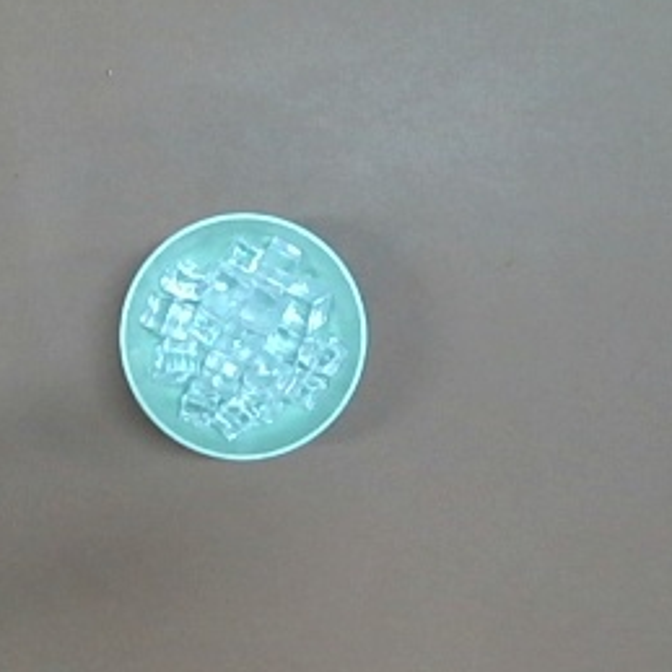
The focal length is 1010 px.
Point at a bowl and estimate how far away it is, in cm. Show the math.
Location: (242, 336)
Endpoints: (118, 337), (367, 337)
Size in pixels = 367 - 118 = 249 px
True size ~ 13.7 cm
Depth = focal length * true size / size in pixels = 1010 * 13.7 / 249 = 55.6 cm
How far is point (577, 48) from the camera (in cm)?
56.2
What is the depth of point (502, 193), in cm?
57.9
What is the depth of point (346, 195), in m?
0.581
